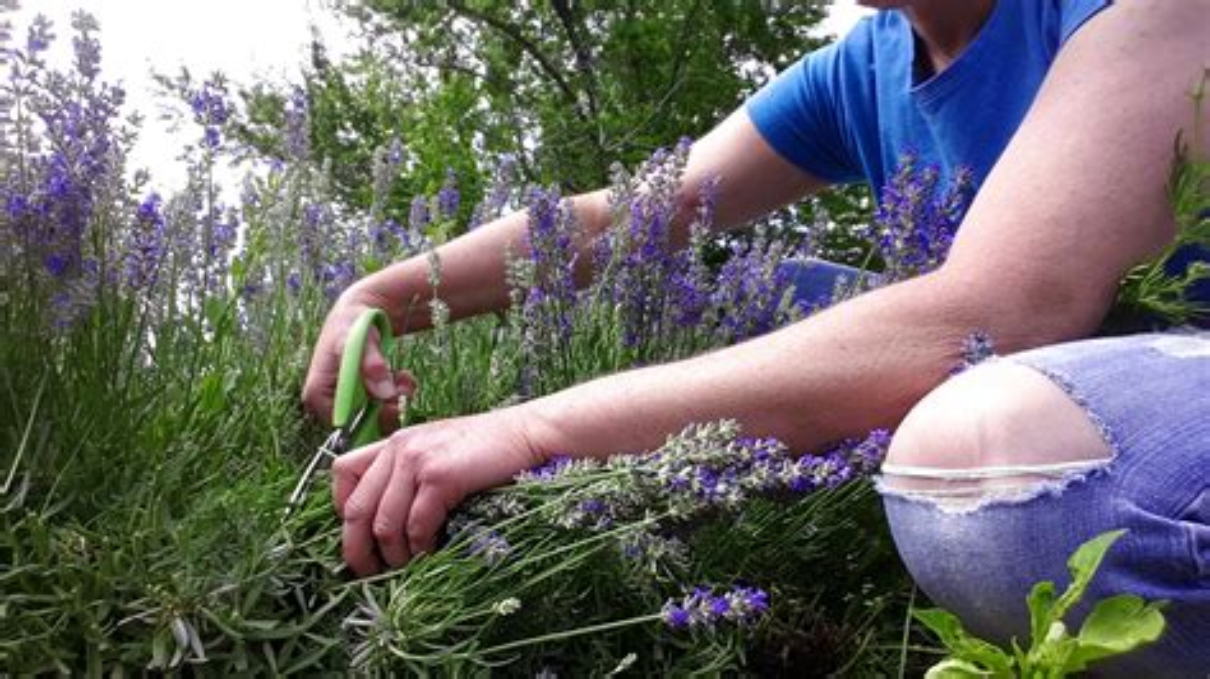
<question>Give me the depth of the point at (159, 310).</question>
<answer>About 155cm.</answer>
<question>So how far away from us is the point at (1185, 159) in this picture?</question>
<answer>About 150cm.</answer>
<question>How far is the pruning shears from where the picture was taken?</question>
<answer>About 152cm.</answer>
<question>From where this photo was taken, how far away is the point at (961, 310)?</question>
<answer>About 147cm.</answer>
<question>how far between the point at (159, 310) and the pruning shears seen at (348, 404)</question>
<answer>About 17cm.</answer>
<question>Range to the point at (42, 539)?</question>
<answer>About 133cm.</answer>
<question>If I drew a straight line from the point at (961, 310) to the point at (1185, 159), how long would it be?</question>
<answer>About 21cm.</answer>
